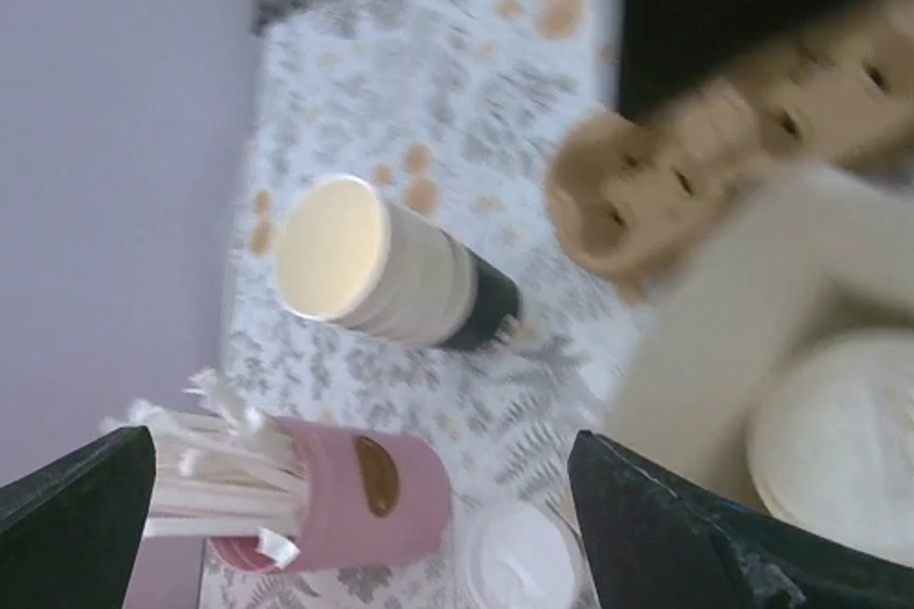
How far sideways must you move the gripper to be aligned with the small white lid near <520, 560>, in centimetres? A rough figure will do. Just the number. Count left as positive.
-11

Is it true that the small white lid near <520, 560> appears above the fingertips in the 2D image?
No.

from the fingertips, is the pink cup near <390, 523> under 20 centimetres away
No.

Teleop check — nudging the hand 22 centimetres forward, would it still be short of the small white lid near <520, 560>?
No.

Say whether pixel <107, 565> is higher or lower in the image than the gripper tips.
Lower.

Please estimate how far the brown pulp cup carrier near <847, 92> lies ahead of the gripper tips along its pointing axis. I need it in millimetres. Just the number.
290

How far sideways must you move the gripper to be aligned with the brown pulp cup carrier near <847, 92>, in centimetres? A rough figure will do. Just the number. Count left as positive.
-27

